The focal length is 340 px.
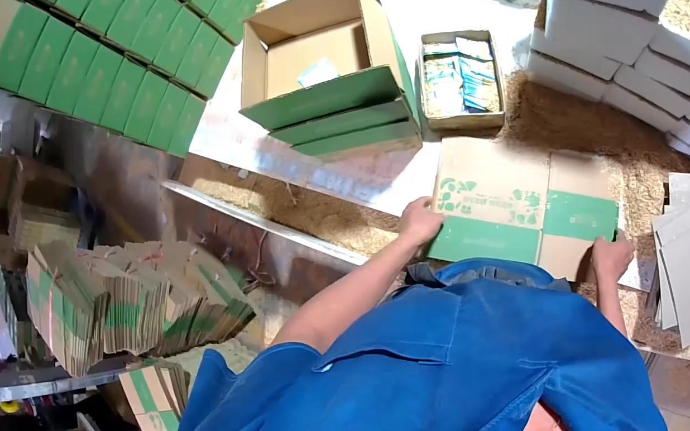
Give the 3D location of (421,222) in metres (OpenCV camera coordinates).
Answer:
(0.137, 0.013, 0.602)

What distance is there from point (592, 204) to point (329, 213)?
670 mm

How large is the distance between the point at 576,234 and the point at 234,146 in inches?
35.72

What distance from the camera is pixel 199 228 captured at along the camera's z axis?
185.1cm

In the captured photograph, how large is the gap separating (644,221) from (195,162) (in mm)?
1378

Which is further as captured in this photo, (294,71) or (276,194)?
(276,194)

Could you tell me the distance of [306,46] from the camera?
0.58m

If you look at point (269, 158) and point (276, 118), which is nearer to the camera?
point (276, 118)

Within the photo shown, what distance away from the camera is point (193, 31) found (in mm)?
818

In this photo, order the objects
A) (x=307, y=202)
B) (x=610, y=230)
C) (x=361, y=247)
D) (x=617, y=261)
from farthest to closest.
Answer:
(x=307, y=202) → (x=361, y=247) → (x=610, y=230) → (x=617, y=261)

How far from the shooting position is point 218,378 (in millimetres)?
300

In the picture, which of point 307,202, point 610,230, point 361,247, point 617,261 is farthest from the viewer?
point 307,202

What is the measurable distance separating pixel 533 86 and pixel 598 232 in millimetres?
363

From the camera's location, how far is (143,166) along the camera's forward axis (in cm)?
206.5

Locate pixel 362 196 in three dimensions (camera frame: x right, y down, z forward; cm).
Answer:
(3.9, -4.4, 79.2)

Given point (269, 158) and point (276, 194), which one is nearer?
point (269, 158)

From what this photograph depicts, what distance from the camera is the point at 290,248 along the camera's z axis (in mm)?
1639

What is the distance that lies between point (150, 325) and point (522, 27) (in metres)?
1.52

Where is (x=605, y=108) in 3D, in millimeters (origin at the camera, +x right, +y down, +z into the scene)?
(580, -238, 575)

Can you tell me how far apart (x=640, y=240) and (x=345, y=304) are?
2.145ft

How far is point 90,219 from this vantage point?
2.11 metres

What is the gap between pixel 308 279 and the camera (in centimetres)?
161.1

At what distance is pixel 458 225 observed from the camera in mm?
701
